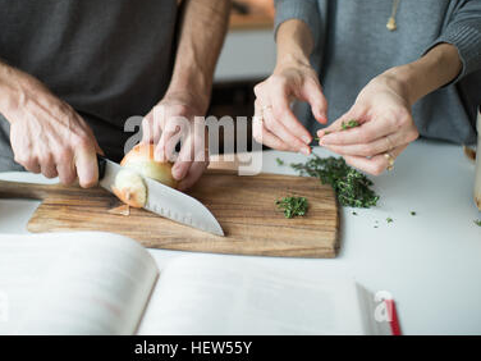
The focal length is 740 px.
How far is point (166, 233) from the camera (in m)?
0.86
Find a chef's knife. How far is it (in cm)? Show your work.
Pixel: (165, 200)
Endpoints: (97, 164), (223, 233)
Apparent size = sqrt((223 - 97)**2 + (233 - 164)**2) = 144 px
Physical size ~ 16.9 cm
Distance from the camera = focal length * physical size / apparent size = 740 * 16.9 / 144 = 86.8 cm
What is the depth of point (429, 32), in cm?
105.4
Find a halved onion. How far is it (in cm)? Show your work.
Pixel: (137, 172)
Endpoints: (119, 199), (154, 145)
Apparent size = sqrt((154 - 119)**2 + (199 - 145)**2) = 64 px
Physical size ~ 8.0 cm
Distance from the camera = focal length * physical size / apparent size = 740 * 8.0 / 64 = 92.5 cm
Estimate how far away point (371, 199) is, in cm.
93.5
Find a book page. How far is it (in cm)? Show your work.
Pixel: (248, 302)
Endpoints: (151, 297), (358, 307)
Apparent size = sqrt((358 - 151)**2 + (307 - 297)**2) = 207 px
Physical size ~ 19.6 cm
Distance from the camera = focal length * physical size / apparent size = 740 * 19.6 / 207 = 70.1 cm
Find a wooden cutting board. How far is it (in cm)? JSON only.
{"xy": [211, 191], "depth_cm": 97.0}
